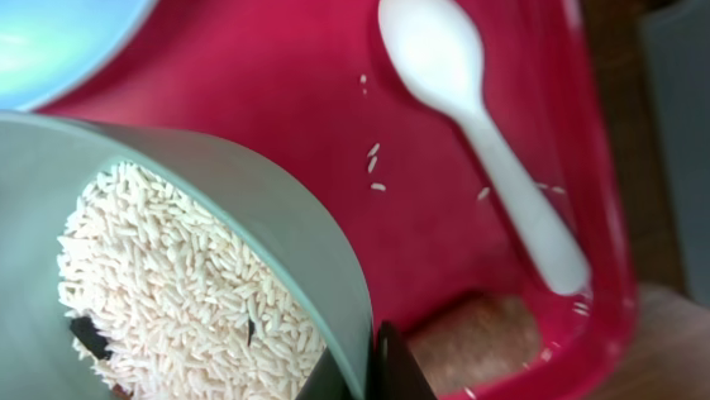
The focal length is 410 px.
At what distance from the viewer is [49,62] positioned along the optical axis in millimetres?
138

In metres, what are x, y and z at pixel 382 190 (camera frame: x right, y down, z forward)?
(0.012, -0.004, 0.170)

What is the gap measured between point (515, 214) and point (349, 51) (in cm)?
9.9

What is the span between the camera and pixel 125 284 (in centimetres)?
11.3

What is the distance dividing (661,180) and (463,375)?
134mm

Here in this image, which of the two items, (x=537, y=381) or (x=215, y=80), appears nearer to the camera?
(x=215, y=80)

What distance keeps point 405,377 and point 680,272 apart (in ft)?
0.715

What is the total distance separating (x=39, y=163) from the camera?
0.095 metres

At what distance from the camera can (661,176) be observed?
19.1 cm

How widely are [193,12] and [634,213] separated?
21.2 cm

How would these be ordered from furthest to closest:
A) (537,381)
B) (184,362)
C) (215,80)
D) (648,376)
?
(648,376)
(537,381)
(215,80)
(184,362)

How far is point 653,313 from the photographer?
21.4 cm

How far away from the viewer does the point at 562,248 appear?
0.600 ft

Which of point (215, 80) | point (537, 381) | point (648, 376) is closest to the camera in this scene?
point (215, 80)

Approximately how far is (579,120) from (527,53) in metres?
0.035

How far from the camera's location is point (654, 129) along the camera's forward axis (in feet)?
0.600

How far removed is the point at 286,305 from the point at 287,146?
0.226 ft

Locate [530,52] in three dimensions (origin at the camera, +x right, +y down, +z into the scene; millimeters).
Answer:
(71, -60, 162)

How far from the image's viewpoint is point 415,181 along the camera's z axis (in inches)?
6.72

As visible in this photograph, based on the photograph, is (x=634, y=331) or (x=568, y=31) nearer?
(x=568, y=31)

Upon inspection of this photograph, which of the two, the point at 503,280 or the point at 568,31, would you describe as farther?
the point at 503,280

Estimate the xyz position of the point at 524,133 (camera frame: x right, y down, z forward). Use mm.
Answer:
(72, -28, 172)

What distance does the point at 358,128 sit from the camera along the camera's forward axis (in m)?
0.162
